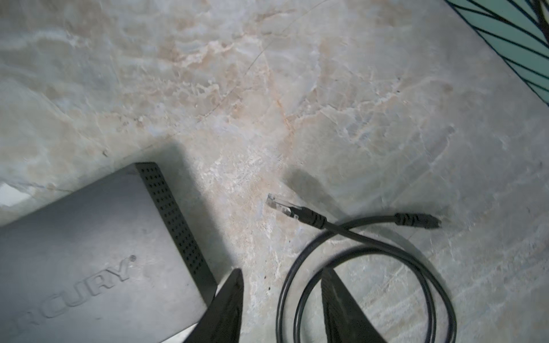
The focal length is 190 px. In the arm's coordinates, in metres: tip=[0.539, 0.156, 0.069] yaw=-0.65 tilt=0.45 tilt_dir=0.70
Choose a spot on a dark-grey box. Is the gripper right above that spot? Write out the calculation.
Dark-grey box: pixel (105, 274)
Going straight down, the gripper lands at: (272, 234)
Error right in the picture ≈ -0.104 m
Error up in the picture ≈ -0.011 m
Picture right, in the arm's axes = (cos(yaw), sin(yaw)) = (cos(-0.65), sin(-0.65)) = (0.796, -0.605)
Picture up, in the arm's axes = (-sin(yaw), cos(yaw)) = (0.605, 0.796)
Move = error right * picture right + error up * picture up = -0.104 * (0.796, -0.605) + (-0.011) * (0.605, 0.796) = (-0.089, 0.054) m
Target = tip + move = (0.539, 0.156) + (-0.089, 0.054) = (0.450, 0.210) m
Distance to move = sqrt((-0.089)^2 + 0.054^2) = 0.104 m
Lined up (within 0.02 m)? 0.104 >= 0.02, so no
